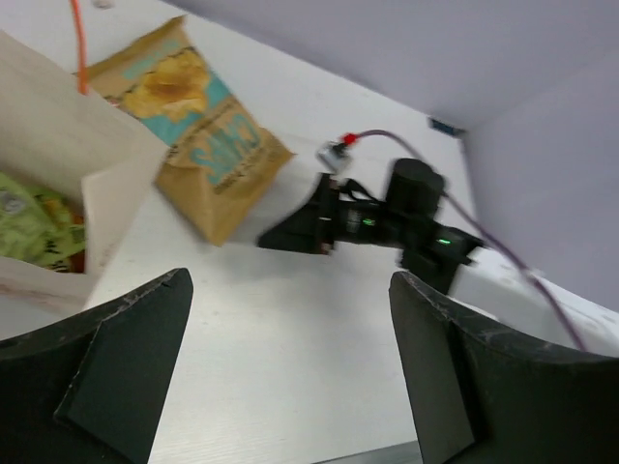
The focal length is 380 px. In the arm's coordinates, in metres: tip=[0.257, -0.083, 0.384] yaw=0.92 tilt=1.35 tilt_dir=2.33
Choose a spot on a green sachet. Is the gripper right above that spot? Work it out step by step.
Green sachet: pixel (39, 227)
Where the gripper would land: (115, 357)
Offset right in the image ≈ -0.103 m
Offset up in the image ≈ 0.114 m
Image right, in the arm's axes = (cos(yaw), sin(yaw)) = (cos(0.92), sin(0.92)) = (0.606, 0.796)
Image up, in the arm's axes = (-sin(yaw), cos(yaw)) = (-0.796, 0.606)
Move = offset right × image right + offset up × image up = -0.103 × (0.606, 0.796) + 0.114 × (-0.796, 0.606) = (-0.153, -0.013) m
New position = tip + move = (0.257, -0.083) + (-0.153, -0.013) = (0.104, -0.096) m
Distance to move = √((-0.153)² + (-0.013)²) = 0.154 m
Lined up (within 0.02 m)? 0.154 ≥ 0.02, so no
